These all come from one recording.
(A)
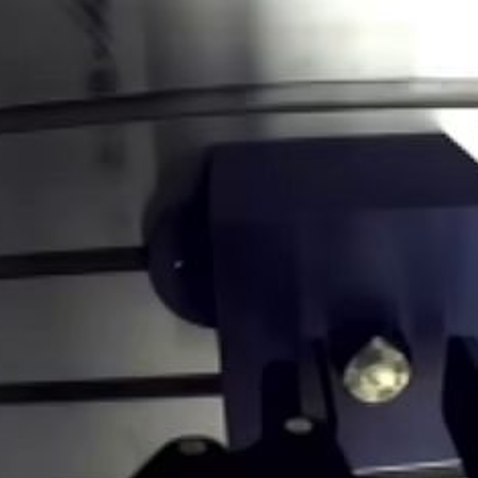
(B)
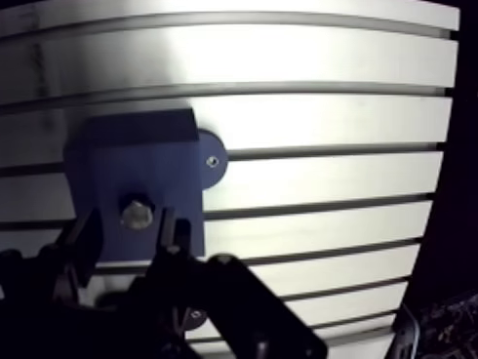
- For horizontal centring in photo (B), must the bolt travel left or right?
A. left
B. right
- B. right
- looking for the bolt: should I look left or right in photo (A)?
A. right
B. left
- A. right
